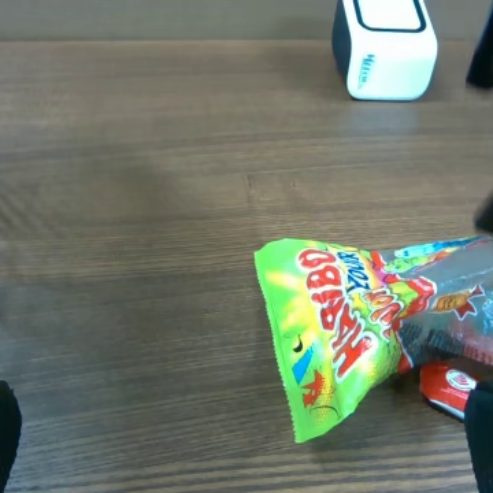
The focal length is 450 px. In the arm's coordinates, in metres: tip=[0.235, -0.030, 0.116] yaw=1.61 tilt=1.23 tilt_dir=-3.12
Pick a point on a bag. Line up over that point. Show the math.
Bag: pixel (370, 322)
Where the gripper would land: below the image
Gap right in the image ≈ 0.065 m
Gap up in the image ≈ 0.083 m
Image right, in the arm's axes = (cos(yaw), sin(yaw)) = (cos(1.61), sin(1.61)) = (-0.039, 0.999)
Image up, in the arm's axes = (-sin(yaw), cos(yaw)) = (-0.999, -0.039)
Move = gap right × image right + gap up × image up = 0.065 × (-0.039, 0.999) + 0.083 × (-0.999, -0.039) = (-0.085, 0.062) m
Goal = tip + move = (0.235, -0.030) + (-0.085, 0.062) = (0.150, 0.032) m
Length of the move = √((-0.085)² + 0.062²) = 0.105 m
Lined up before moving (within 0.02 m)? 0.105 ≥ 0.02, so no
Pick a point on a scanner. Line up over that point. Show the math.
Scanner: pixel (384, 48)
Where the gripper would land: below the image
Gap right in the image ≈ 0.136 m
Gap up in the image ≈ 0.402 m
Image right, in the arm's axes = (cos(yaw), sin(yaw)) = (cos(1.61), sin(1.61)) = (-0.039, 0.999)
Image up, in the arm's axes = (-sin(yaw), cos(yaw)) = (-0.999, -0.039)
Move = gap right × image right + gap up × image up = 0.136 × (-0.039, 0.999) + 0.402 × (-0.999, -0.039) = (-0.407, 0.120) m
Goal = tip + move = (0.235, -0.030) + (-0.407, 0.120) = (-0.172, 0.090) m
Length of the move = √((-0.407)² + 0.120²) = 0.424 m
Lined up before moving (within 0.02 m)? 0.424 ≥ 0.02, so no
